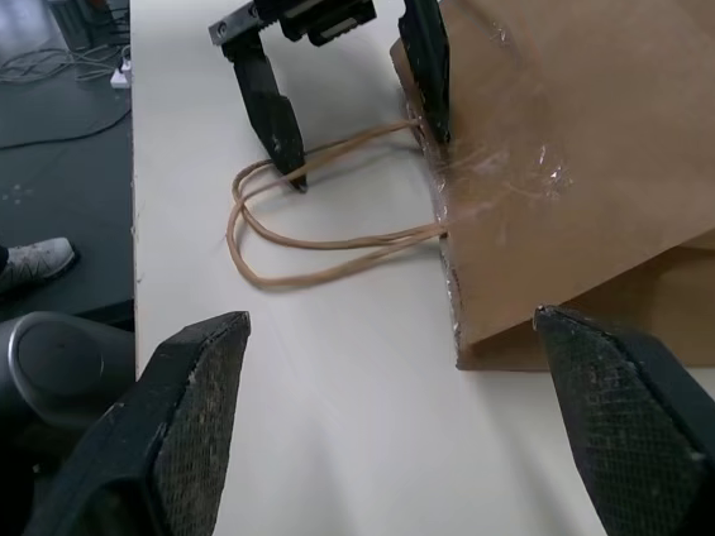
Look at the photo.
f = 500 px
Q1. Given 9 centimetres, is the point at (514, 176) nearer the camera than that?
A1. No

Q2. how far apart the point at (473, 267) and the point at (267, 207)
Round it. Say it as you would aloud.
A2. Ten centimetres

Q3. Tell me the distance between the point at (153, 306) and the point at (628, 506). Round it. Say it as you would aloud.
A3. Eighteen centimetres

